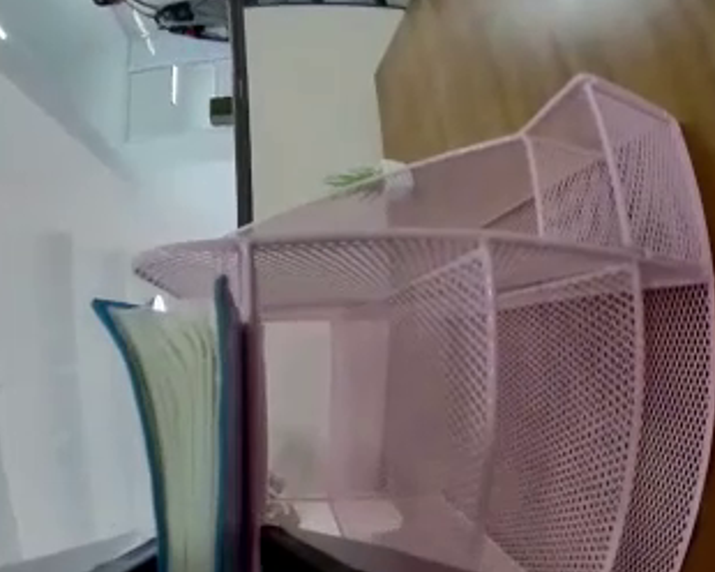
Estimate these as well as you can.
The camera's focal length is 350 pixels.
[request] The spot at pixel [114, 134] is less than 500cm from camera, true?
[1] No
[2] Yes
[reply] [2]
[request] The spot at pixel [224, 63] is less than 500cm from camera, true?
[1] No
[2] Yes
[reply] [2]
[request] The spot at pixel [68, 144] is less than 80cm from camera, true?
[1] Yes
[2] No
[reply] [2]
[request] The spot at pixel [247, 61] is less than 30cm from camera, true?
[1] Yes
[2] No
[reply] [2]
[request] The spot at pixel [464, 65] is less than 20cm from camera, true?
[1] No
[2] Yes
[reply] [1]
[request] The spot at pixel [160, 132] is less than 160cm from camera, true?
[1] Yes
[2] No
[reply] [2]
